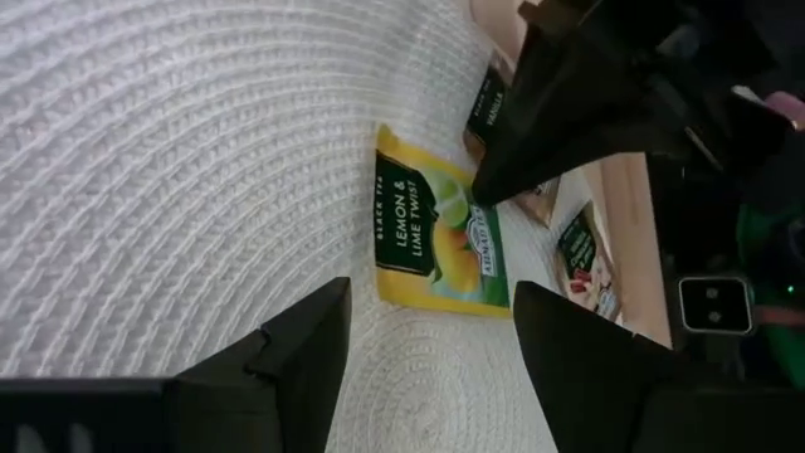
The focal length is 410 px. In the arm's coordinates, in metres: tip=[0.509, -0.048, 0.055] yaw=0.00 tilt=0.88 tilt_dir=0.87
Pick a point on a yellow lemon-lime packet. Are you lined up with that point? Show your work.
Yellow lemon-lime packet: pixel (437, 233)
Going straight down, the gripper lands at: (356, 312)
Error right in the image ≈ 0.033 m
Error up in the image ≈ 0.033 m
Image right, in the arm's axes = (cos(yaw), sin(yaw)) = (cos(0.00), sin(0.00)) = (1.000, 0.000)
Image up, in the arm's axes = (-sin(yaw), cos(yaw)) = (0.000, 1.000)
Move = error right · image right + error up · image up = 0.033 · (1.000, 0.000) + 0.033 · (0.000, 1.000) = (0.033, 0.033) m
New position = tip + move = (0.509, -0.048) + (0.033, 0.033) = (0.542, -0.015) m
Distance to move = √(0.033² + 0.033²) = 0.047 m
Lined up (within 0.02 m)? 0.047 ≥ 0.02, so no
